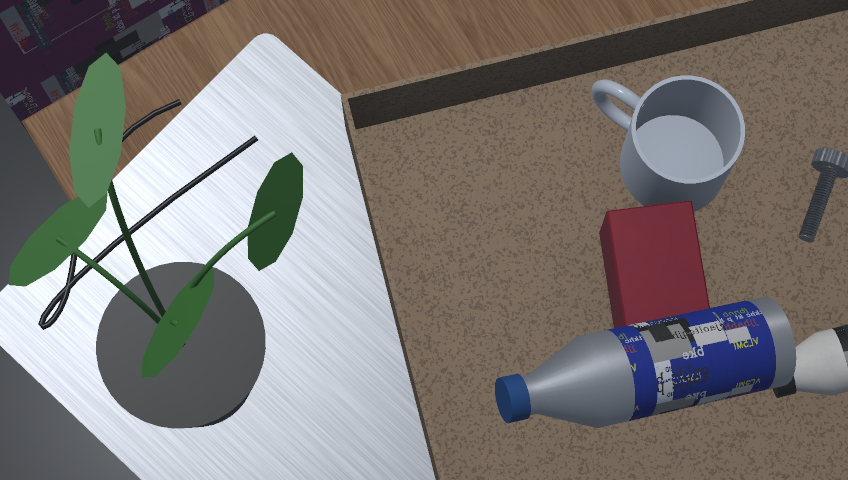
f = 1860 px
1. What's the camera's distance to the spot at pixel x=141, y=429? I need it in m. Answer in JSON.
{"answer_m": 1.3}
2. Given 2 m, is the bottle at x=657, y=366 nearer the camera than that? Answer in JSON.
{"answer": true}
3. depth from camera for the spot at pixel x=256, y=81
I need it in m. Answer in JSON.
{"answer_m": 1.4}
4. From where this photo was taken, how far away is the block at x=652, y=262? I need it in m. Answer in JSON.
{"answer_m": 1.3}
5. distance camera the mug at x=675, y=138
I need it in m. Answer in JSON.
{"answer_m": 1.4}
